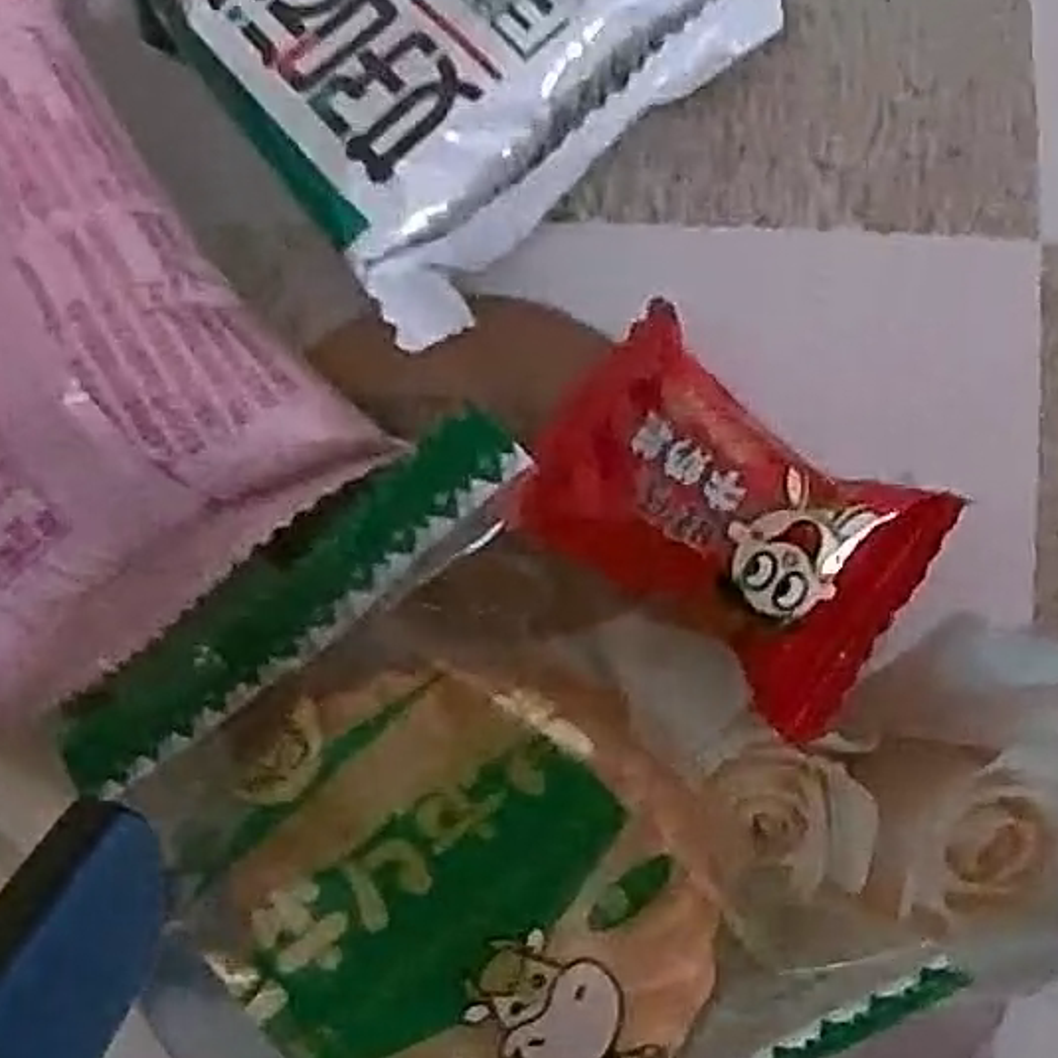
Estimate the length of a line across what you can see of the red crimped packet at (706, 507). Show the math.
Physical size ≈ 3.8 cm
Edge pixels: (560, 410), (889, 629)
Size in the image = √((889 − 560)² + (629 − 410)²) = 395 px
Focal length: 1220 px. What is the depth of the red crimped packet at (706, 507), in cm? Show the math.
Distance from the camera = focal length × physical size / size in the image = 1220 × 3.8 / 395 = 11.7 cm
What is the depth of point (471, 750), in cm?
10.5
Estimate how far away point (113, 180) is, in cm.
11.3
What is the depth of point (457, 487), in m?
0.115
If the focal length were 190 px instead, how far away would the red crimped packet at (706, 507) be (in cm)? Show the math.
Distance from the camera = focal length × physical size / size in the image = 190 × 3.8 / 395 = 1.8 cm
